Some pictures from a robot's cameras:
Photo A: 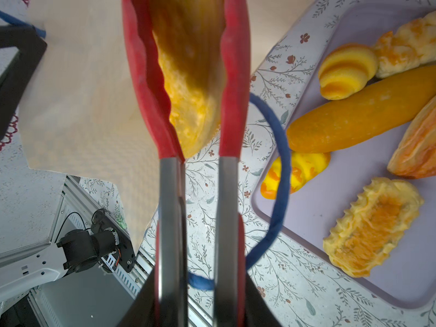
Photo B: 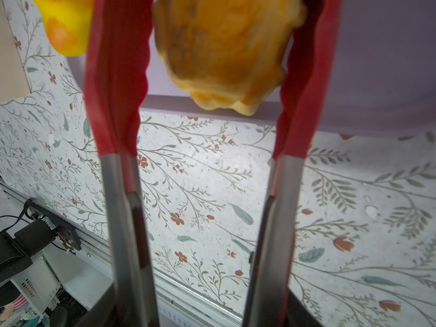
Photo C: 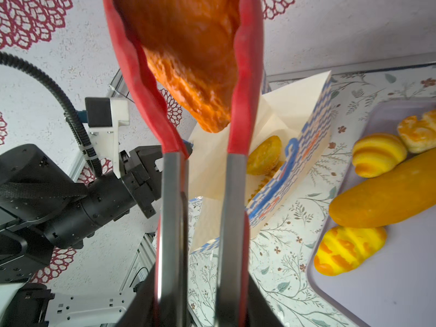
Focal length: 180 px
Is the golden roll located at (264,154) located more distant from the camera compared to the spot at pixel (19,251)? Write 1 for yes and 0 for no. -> 1
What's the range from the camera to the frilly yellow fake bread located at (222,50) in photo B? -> 7.3 centimetres
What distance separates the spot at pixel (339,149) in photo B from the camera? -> 11.8 centimetres
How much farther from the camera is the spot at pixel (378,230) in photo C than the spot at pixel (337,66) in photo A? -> 5.3 centimetres
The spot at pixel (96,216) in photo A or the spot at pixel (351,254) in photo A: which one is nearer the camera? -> The spot at pixel (351,254) in photo A
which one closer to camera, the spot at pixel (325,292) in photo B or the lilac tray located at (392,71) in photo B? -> The lilac tray located at (392,71) in photo B
